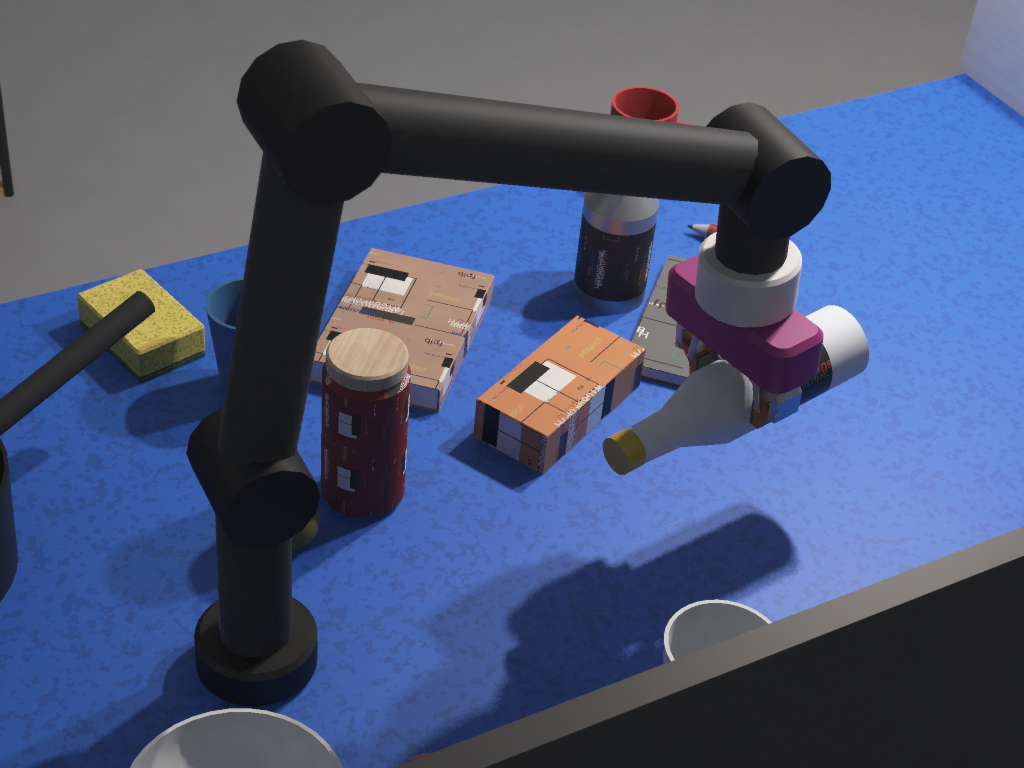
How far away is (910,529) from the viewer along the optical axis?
1446 mm

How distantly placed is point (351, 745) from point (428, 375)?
0.381 m

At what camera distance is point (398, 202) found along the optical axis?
2856mm

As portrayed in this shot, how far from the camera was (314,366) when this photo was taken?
1519mm

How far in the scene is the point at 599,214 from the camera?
5.163ft

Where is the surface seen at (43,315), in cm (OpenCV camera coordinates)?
(-41.8, -6.1, 157.0)

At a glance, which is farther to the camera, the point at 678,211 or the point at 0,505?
the point at 678,211

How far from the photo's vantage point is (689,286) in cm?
129.6

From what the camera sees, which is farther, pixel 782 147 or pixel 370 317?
pixel 370 317

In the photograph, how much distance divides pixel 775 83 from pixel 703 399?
2.048 metres

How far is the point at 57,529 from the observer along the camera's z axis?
4.496 ft

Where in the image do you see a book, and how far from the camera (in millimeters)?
(415, 315), 1570 millimeters

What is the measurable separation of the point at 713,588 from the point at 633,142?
416mm

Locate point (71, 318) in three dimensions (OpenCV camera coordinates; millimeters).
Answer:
(-393, -58, 1570)

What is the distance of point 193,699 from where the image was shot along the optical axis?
1253 millimetres

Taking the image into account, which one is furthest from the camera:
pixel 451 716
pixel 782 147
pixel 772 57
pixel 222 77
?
pixel 772 57

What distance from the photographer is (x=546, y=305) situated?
163.9cm

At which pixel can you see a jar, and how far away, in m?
(364, 422), 1.333 m

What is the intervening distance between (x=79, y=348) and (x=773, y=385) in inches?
21.03
